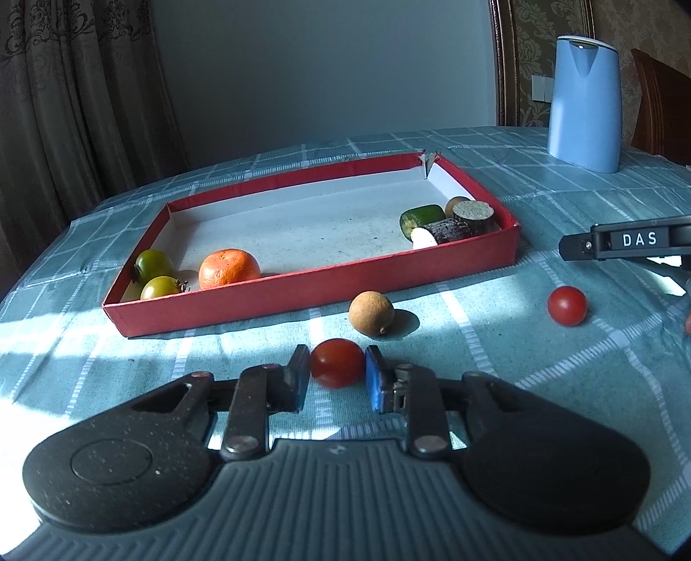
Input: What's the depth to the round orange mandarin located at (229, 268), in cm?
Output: 20.4
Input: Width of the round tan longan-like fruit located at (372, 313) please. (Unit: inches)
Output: 1.0
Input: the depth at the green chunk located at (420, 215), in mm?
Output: 237
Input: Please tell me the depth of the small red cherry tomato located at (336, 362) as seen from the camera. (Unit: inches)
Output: 5.4
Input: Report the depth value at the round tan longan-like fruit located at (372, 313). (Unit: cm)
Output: 17.5
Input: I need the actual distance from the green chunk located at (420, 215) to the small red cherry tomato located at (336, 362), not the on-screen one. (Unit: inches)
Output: 5.7
